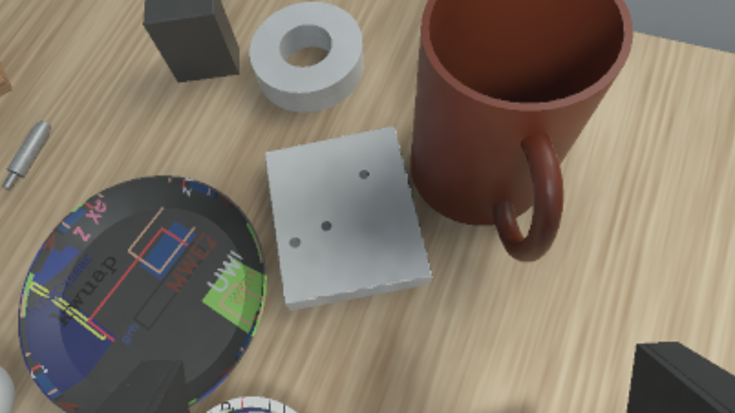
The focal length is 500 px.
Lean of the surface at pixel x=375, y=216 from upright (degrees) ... 90 degrees
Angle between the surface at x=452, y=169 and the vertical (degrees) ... 0 degrees
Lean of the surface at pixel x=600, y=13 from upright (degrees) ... 0 degrees
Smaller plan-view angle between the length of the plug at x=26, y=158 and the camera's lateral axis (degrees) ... 72 degrees
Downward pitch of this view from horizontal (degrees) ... 65 degrees
